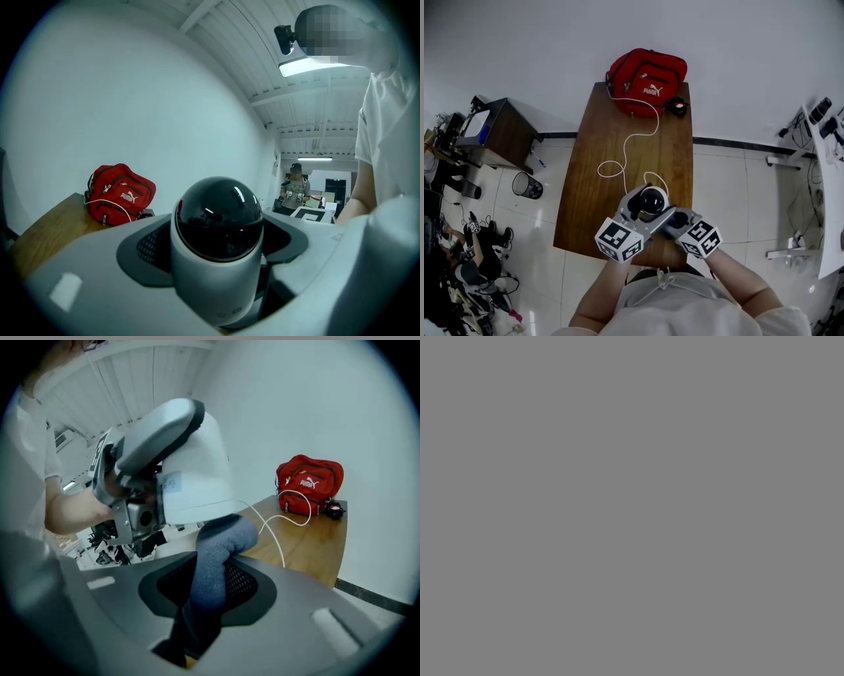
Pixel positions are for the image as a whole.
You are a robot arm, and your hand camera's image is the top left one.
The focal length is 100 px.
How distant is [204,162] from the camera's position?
101.8cm

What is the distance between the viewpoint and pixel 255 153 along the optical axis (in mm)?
1877

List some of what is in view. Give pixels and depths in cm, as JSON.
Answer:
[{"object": "glossy black dome", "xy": [218, 220], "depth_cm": 8.2}]

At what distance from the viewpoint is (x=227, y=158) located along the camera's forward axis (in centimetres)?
127.2

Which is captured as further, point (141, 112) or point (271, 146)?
point (271, 146)

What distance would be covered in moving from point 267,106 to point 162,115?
219.6 centimetres

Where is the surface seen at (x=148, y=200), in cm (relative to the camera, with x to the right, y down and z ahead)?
(-37.9, 19.7, 51.4)

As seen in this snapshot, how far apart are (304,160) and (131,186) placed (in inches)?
174.60

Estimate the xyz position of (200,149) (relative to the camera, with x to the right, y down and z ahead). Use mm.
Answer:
(-120, -175, 978)

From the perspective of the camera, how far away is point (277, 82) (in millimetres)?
1238

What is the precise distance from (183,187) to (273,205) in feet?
8.273

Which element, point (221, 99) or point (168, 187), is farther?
point (221, 99)

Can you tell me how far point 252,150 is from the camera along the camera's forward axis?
1779 mm

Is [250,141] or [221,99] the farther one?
[250,141]

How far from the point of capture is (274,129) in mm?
2261

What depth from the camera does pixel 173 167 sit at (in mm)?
797

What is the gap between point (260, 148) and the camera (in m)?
2.076

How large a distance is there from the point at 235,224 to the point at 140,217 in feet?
2.048
